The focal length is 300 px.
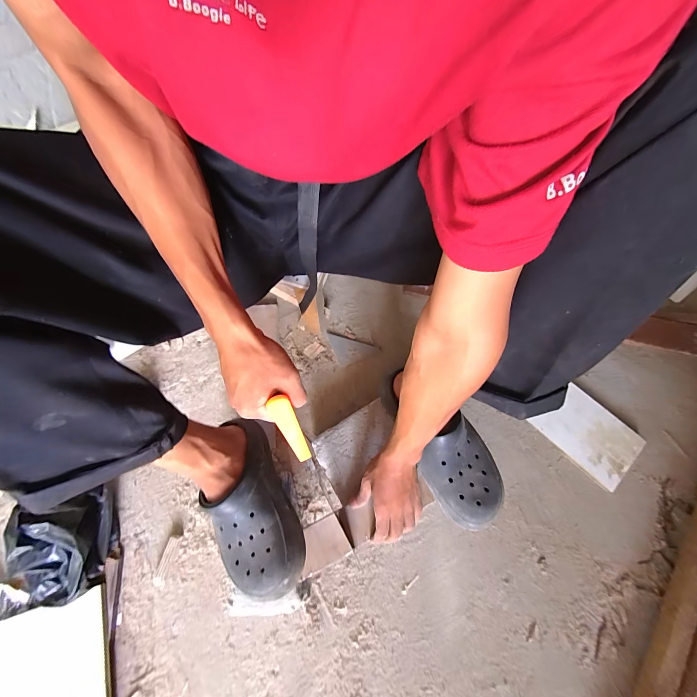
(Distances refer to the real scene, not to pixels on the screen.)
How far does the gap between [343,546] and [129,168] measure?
543 mm

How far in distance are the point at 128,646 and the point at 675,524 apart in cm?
100.7

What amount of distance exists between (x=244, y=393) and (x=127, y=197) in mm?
204

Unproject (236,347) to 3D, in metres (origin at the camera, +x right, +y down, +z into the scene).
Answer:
(-0.109, -0.001, 0.290)

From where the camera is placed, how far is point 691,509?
0.57 metres

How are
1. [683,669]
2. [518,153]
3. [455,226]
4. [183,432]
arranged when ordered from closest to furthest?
[518,153] → [455,226] → [183,432] → [683,669]

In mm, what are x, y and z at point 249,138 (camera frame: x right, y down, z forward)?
(-81, -171, 244)

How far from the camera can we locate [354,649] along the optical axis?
502 mm

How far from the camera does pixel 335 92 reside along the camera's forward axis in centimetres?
19.8

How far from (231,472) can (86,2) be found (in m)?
0.47

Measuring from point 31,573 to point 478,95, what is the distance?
0.84m

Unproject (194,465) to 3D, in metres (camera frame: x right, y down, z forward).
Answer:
(-0.207, 0.157, 0.401)

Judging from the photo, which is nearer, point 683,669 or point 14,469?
point 14,469

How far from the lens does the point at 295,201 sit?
359mm

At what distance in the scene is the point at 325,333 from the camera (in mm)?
698

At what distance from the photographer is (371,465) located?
46.3cm

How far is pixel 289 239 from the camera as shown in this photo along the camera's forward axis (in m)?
0.39

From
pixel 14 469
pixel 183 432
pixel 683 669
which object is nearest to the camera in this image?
pixel 14 469

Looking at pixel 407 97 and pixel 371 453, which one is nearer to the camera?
pixel 407 97

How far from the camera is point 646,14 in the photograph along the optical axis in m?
0.12

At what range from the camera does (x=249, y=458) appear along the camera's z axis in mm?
471

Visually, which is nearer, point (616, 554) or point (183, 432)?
point (183, 432)

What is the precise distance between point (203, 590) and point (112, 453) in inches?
14.83
